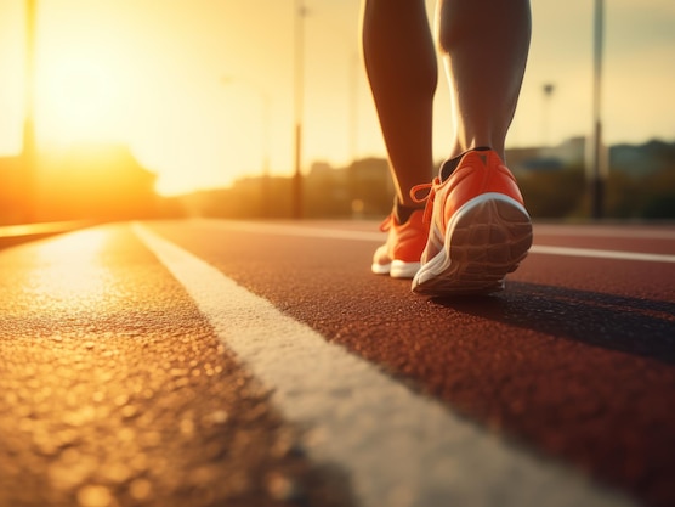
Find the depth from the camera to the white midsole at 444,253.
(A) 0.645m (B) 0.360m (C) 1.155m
(C) 1.155m
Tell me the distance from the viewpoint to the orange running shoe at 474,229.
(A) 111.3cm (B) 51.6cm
(A) 111.3cm
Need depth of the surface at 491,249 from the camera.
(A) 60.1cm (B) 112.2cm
(B) 112.2cm
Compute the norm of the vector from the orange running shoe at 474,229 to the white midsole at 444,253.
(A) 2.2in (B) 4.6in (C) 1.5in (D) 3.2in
(A) 2.2in
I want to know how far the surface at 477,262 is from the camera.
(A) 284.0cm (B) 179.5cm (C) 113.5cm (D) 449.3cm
(C) 113.5cm
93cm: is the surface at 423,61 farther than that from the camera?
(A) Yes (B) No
(A) Yes
